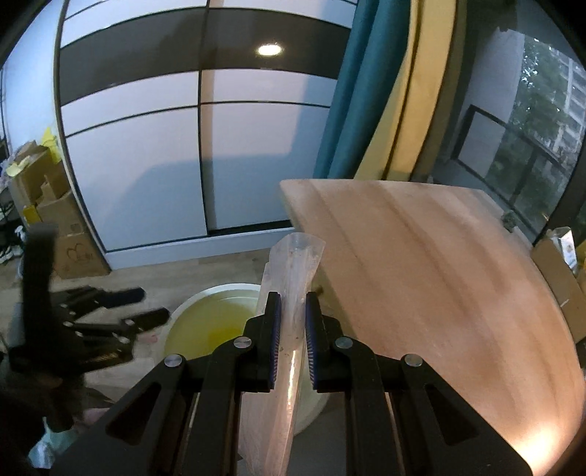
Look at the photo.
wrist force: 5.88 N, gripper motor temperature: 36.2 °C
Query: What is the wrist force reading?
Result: The wrist force reading is 5.88 N.
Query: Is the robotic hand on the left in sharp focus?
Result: No, it looks somewhat blurry.
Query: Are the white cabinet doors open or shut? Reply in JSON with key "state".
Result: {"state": "shut"}
Query: Determine whether the bin at (x=190, y=311) or pixel (x=286, y=266) is closer to the camera.
Result: Pixel (x=286, y=266).
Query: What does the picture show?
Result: A black gripper holds a long, translucent item above a round white bin beside a wooden table, with another robotic hand at the left and white cabinets behind.
Query: What's the camera depth reading for the wooden table at (x=439, y=275)? Round it. Don't use digits.
Result: Nineteen centimetres.
Query: Give me the range from the camera to pixel (x=313, y=414). Round it. Don't use digits.
Result: Twenty centimetres.
